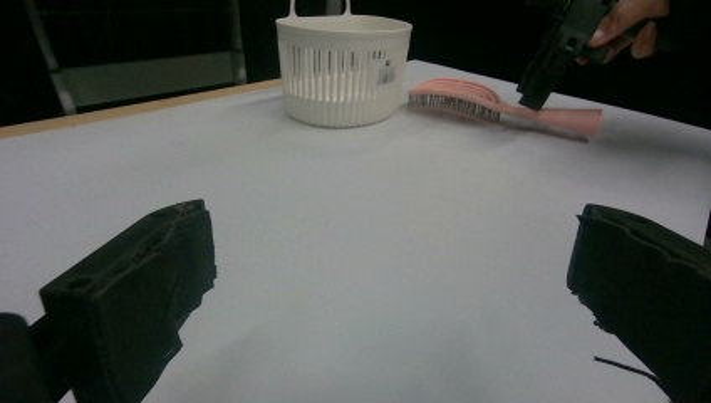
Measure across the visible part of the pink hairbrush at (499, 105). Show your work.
True size: about 21.8 cm
Edge pixels: (414, 88), (599, 125)
Apparent size = sqrt((599 - 414)^2 + (125 - 88)^2) = 189 px
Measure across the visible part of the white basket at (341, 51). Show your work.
True size: about 13.8 cm
Edge pixels: (280, 63), (404, 63)
Apparent size = 404 - 280 = 124 px
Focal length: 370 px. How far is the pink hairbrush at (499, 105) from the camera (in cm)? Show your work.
Distance from the camera = focal length * true size / apparent size = 370 * 21.8 / 189 = 42.7 cm
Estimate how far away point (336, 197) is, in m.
0.29
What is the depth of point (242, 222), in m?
0.26
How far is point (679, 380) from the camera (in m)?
0.07
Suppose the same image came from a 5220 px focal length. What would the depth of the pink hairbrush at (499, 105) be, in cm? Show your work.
Distance from the camera = focal length * true size / apparent size = 5220 * 21.8 / 189 = 602.1 cm
